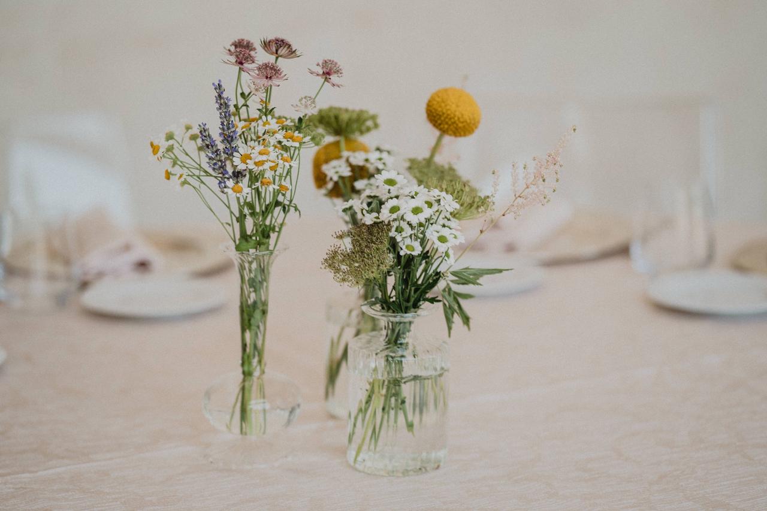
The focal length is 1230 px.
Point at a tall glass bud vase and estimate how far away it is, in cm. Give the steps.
Position in the image: (252, 384)
Opposite edges: (252, 463), (254, 250)
Apparent size = sqrt((254 - 252)^2 + (463 - 250)^2) = 213 px
Real size: about 16.0 cm
Distance = focal length * real size / apparent size = 1230 * 16.0 / 213 = 92.4 cm
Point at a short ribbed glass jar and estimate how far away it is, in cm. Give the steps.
Position in the image: (397, 398)
Opposite edges: (397, 314), (397, 475)
Apparent size = 475 - 314 = 161 px
Real size: about 11.7 cm
Distance = focal length * real size / apparent size = 1230 * 11.7 / 161 = 89.4 cm
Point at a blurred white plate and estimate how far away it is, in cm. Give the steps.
Position in the image: (152, 298)
Opposite edges: (79, 299), (224, 296)
Apparent size = sqrt((224 - 79)^2 + (299 - 296)^2) = 145 px
Real size: about 15.0 cm
Distance = focal length * real size / apparent size = 1230 * 15.0 / 145 = 127.2 cm
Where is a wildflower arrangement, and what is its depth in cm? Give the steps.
Position in the image: (248, 182)
Opposite edges: (241, 431), (251, 41)
Apparent size = sqrt((251 - 241)^2 + (431 - 41)^2) = 390 px
Real size: about 27.5 cm
Distance = focal length * real size / apparent size = 1230 * 27.5 / 390 = 86.7 cm
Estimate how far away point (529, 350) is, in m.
1.145
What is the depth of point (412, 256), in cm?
87.2
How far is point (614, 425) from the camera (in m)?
0.975
